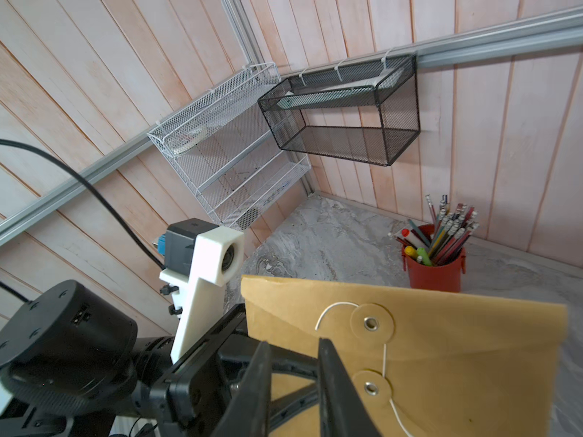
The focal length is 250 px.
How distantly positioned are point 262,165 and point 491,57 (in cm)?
53.7

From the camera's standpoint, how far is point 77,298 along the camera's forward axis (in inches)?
6.34

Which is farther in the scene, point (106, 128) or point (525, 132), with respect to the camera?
point (106, 128)

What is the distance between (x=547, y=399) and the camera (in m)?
0.108

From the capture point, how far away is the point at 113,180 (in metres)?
0.570

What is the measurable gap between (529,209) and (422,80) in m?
0.308

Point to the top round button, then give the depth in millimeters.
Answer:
(371,323), 137 millimeters

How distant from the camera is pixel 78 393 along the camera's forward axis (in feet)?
0.543

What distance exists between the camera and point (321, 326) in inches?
5.69

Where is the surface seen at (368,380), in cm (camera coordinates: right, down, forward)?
(4.4, 8.7, 14.2)

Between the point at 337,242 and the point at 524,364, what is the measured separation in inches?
23.14

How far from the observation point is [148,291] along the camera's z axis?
2.240 feet

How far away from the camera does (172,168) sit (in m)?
0.631

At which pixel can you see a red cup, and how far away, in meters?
(434,272), 0.416 meters

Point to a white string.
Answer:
(384, 359)

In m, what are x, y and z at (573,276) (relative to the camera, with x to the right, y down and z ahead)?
(0.484, 0.093, 0.409)

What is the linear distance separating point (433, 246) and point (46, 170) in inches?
29.94

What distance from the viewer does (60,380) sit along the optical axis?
6.14 inches

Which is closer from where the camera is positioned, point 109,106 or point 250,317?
point 250,317

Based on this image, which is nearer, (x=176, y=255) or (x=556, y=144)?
(x=176, y=255)
